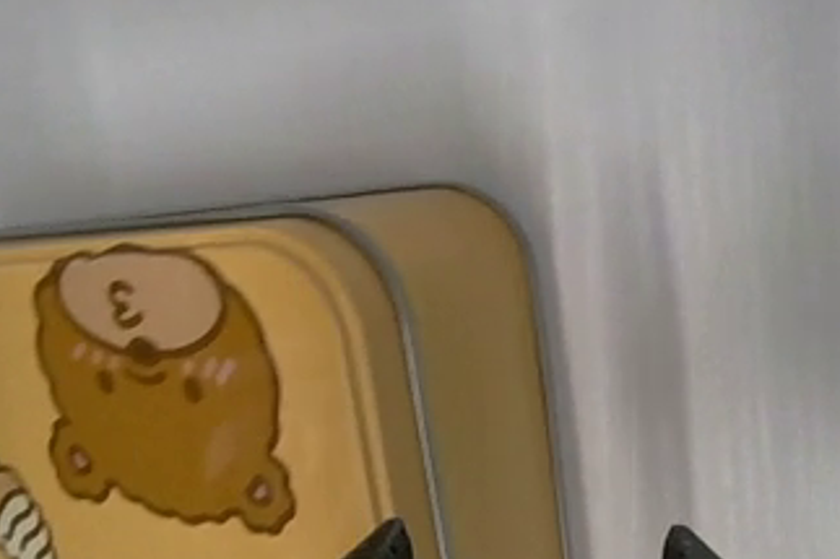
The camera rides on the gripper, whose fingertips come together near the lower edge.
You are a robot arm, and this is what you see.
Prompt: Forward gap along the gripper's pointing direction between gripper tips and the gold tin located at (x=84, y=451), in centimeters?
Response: 3.9 centimeters.

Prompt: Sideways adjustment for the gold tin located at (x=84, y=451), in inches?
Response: Left: 3.5 inches.

